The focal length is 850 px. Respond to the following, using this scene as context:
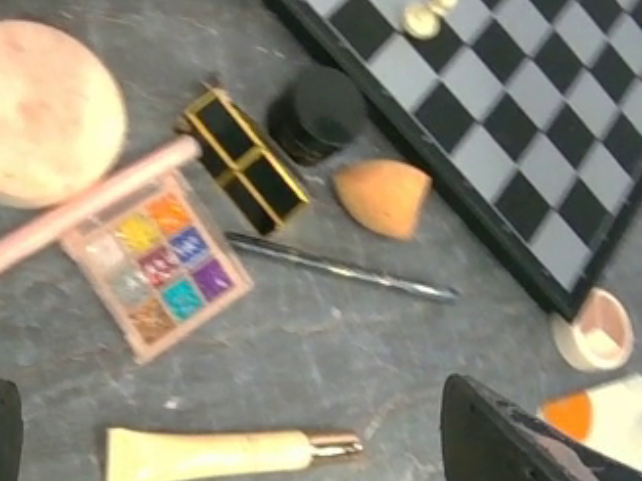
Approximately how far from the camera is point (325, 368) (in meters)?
0.439

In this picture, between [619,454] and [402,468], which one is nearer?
[402,468]

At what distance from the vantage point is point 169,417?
38.8 cm

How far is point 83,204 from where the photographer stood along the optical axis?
0.383 m

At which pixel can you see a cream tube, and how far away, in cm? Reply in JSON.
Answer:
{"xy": [218, 456], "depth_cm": 38.0}

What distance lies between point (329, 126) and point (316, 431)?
0.156 metres

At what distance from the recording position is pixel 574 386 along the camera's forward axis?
20.73 inches

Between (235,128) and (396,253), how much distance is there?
0.397 feet

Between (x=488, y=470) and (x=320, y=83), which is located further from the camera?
(x=320, y=83)

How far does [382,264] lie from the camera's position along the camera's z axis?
0.477 m

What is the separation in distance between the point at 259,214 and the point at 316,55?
11.0cm

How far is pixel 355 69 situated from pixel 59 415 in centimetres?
24.5

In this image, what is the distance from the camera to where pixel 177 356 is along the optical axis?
1.306ft

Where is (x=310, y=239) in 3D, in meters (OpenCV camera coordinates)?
(-0.007, 0.000, 0.457)

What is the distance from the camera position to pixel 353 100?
0.455 m

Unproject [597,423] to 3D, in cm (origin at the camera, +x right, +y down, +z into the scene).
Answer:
(16.7, 11.2, 52.5)

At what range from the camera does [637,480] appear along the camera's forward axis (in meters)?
0.099
